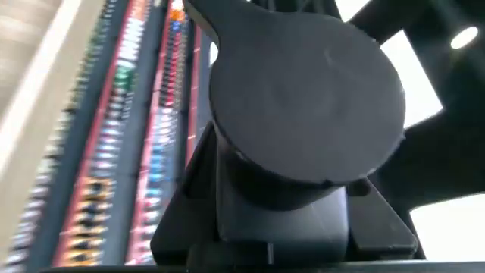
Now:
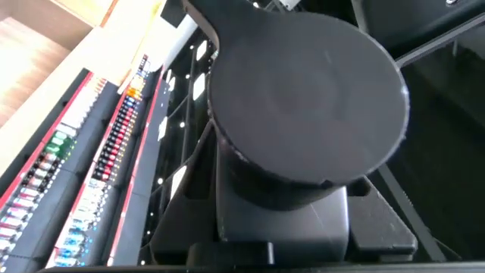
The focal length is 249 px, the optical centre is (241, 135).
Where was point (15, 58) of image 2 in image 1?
out of view
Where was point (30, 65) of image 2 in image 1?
out of view
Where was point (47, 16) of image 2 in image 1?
out of view
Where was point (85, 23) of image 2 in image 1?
out of view
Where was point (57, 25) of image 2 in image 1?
out of view
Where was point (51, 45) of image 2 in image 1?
out of view
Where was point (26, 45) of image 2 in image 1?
out of view
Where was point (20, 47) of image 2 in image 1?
out of view
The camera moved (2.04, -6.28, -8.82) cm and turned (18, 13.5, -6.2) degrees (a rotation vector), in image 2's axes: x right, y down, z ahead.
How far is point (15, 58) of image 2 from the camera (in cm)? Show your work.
In image 1: out of view, so can't triangulate
Depth by eye ≈ 80.2 cm
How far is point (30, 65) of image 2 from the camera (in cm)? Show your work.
In image 1: out of view, so can't triangulate
Depth by eye ≈ 83.0 cm
